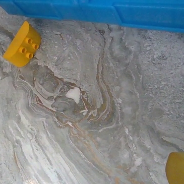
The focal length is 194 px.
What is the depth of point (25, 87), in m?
0.283
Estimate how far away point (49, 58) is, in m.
0.281
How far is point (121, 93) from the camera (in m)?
0.218
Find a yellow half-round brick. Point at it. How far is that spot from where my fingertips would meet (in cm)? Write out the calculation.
Where the fingertips would meet: at (71, 163), depth ≈ 9.3 cm
Yellow half-round brick: at (23, 44), depth ≈ 27.3 cm
Forward = object depth − fingertip depth = 27.3 − 9.3 = 18.0 cm
Right of the fingertips ≈ -6.6 cm
Down from the fingertips ≈ -10.0 cm
Straight-line distance = √(forward² + right² + down²) = √(18.0² + (-6.6)² + (-10.0)²) = 21.6 cm
